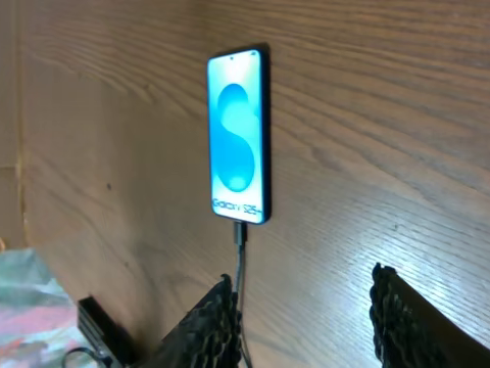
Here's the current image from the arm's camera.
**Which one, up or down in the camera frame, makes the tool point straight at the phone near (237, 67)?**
Up

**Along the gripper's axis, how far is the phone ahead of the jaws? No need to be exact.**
10 in

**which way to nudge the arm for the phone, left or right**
Left

